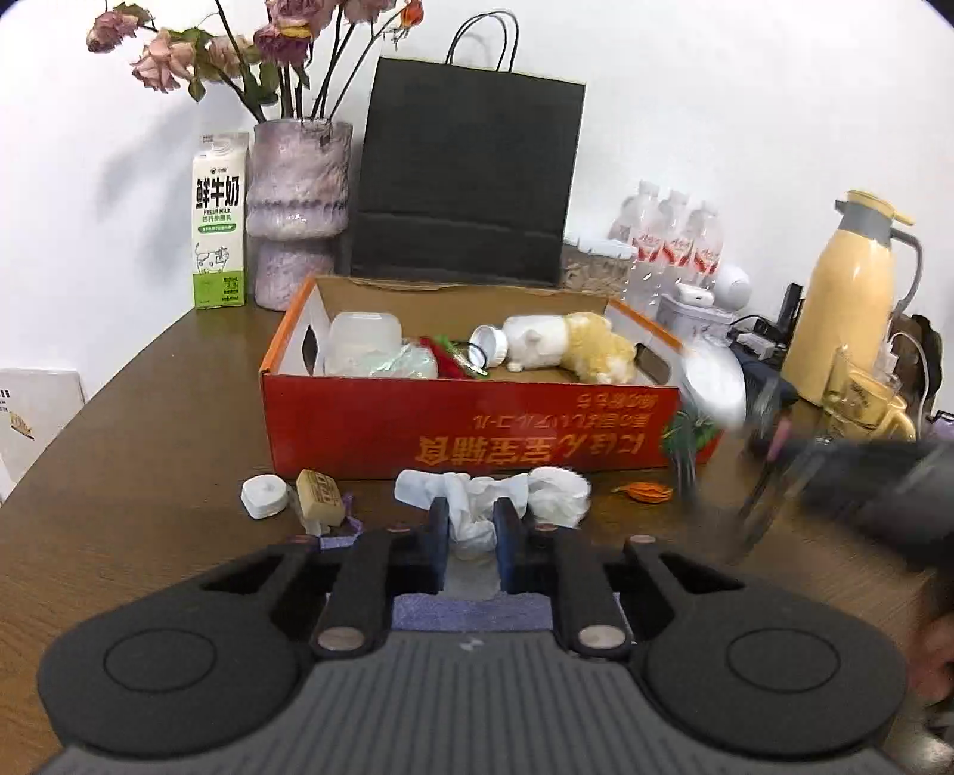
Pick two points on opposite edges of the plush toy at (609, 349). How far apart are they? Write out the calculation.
Real span ≈ 6.4 cm
Opposite edges: (568, 345), (635, 352)
Span in the image = √((635 − 568)² + (352 − 345)²) = 67 px
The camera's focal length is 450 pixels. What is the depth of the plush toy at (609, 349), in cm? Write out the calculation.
Depth = focal length × real span / span in the image = 450 × 6.4 / 67 = 43.0 cm
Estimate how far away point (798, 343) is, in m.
0.51
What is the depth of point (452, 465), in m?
0.27
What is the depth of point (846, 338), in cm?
42.6
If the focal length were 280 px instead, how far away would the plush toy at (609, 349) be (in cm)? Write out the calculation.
Depth = focal length × real span / span in the image = 280 × 6.4 / 67 = 26.7 cm
